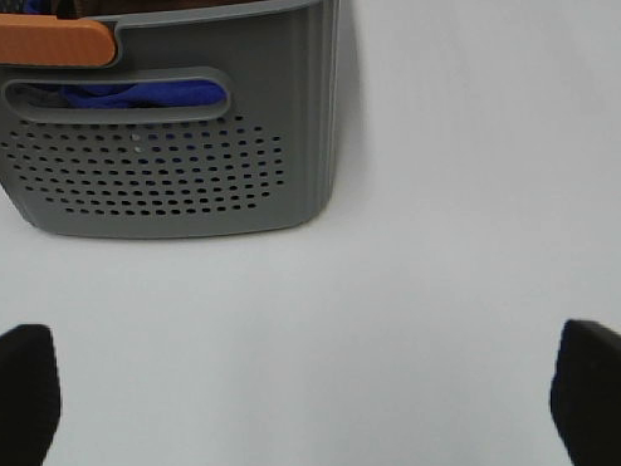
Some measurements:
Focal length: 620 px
Input: Determine whether the orange handle is positioned at a distance of less than 50 centimetres from the camera.
Output: Yes.
Input: Depth to the grey perforated basket at [170, 170], please. Measure in centimetres. Roughly is fine. Don't use digits.
Output: Thirty-nine centimetres.
